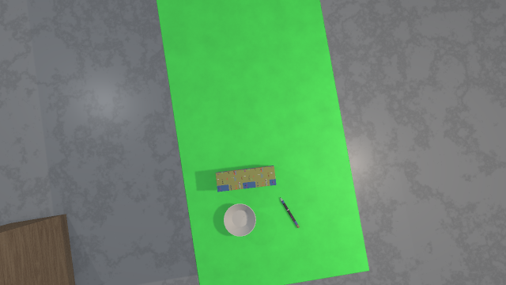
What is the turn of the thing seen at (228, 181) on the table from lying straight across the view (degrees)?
7°
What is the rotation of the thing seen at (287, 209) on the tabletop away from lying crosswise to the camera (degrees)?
58°
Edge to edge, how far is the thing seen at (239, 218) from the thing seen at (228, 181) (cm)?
5.0cm
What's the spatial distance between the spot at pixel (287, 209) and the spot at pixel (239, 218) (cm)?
16.9cm
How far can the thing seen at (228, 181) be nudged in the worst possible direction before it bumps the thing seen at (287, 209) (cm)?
5.0cm
